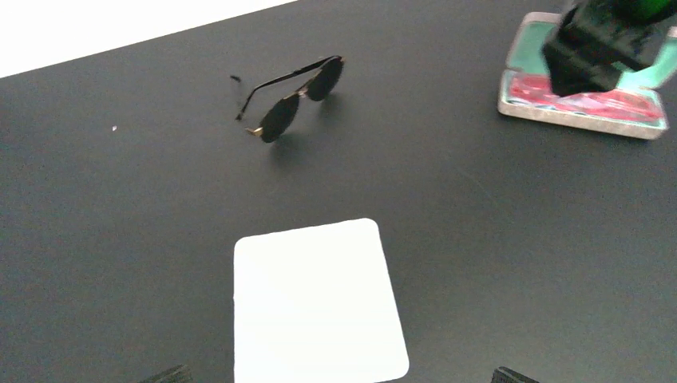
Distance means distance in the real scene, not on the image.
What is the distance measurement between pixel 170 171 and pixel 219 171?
56 mm

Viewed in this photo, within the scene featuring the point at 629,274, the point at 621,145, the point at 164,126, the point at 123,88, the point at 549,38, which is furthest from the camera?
the point at 123,88

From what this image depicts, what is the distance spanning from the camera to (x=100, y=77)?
488 mm

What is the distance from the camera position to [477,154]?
1.208 feet

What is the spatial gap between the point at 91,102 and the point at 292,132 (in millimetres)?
287

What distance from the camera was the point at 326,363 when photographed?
0.267 m

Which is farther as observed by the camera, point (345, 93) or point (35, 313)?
point (345, 93)

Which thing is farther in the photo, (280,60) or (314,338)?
(280,60)

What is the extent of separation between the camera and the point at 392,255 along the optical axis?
0.313 metres

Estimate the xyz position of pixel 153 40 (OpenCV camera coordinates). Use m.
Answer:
(-0.291, -0.238, 0.533)

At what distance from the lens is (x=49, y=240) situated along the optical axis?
345 millimetres

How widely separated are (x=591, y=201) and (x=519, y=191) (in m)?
0.066

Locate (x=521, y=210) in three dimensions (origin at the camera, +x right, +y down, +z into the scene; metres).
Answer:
(0.171, 0.015, 0.328)

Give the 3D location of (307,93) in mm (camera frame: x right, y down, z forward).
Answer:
(-38, -112, 387)

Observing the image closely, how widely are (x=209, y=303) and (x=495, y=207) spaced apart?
0.276 meters

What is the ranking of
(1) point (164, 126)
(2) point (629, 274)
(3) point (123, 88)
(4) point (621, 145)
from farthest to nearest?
1. (3) point (123, 88)
2. (1) point (164, 126)
3. (4) point (621, 145)
4. (2) point (629, 274)

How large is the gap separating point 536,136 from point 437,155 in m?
0.112

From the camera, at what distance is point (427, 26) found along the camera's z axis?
49.9cm

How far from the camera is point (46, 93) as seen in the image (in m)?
0.477

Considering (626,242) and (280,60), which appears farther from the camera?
(280,60)

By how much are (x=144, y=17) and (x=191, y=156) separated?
29.9 cm

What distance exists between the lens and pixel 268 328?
284 mm

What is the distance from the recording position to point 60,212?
14.29 inches
